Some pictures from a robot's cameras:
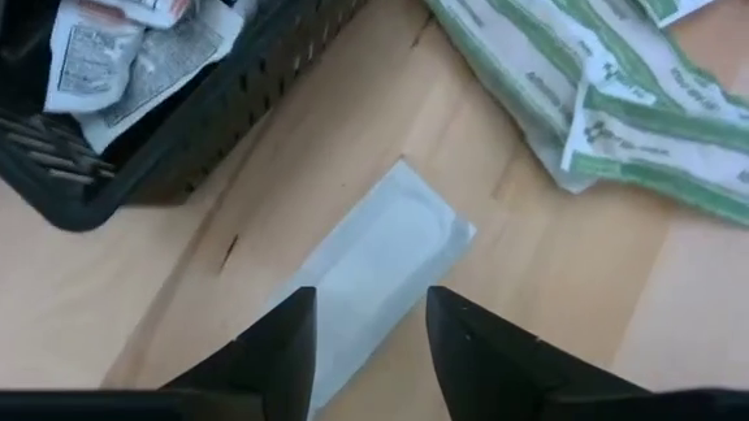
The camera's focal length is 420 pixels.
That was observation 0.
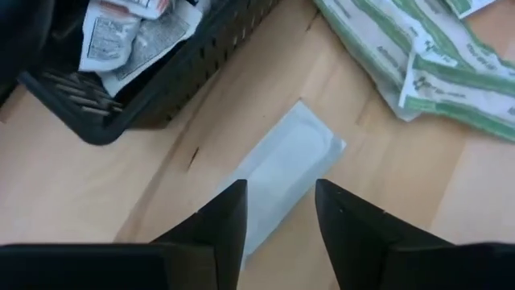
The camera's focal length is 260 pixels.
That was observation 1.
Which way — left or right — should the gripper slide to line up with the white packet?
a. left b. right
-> a
